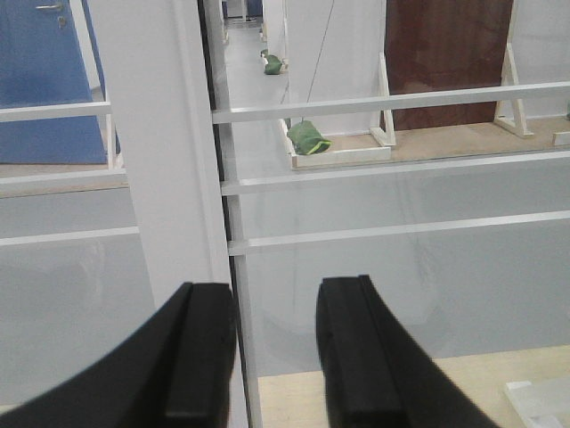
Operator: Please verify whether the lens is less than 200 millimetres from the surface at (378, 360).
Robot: Yes.
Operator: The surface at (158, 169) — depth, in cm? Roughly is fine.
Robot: Approx. 38 centimetres.
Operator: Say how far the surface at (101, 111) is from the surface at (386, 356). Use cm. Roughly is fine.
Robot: Approx. 34 centimetres.
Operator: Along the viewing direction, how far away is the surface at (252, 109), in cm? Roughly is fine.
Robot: Approx. 38 centimetres.
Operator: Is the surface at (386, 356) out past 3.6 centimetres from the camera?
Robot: Yes.
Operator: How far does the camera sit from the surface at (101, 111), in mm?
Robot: Approx. 365 millimetres.
